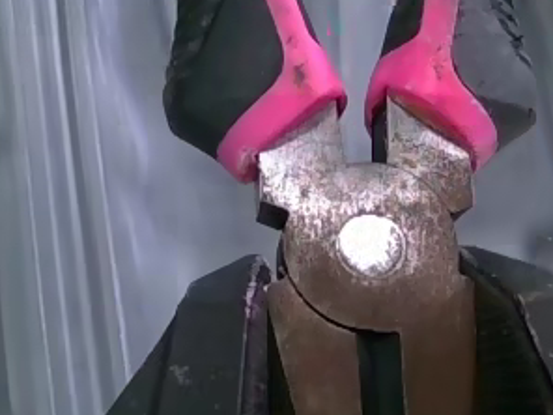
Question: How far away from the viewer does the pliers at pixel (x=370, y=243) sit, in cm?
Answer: 9 centimeters.

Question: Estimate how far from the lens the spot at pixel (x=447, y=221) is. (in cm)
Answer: 9 centimeters.

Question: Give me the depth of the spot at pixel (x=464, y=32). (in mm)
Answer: 92 millimeters.

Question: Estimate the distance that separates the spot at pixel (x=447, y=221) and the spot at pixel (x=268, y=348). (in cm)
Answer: 3 centimeters.

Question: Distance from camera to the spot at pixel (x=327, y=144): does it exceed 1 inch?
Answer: Yes.

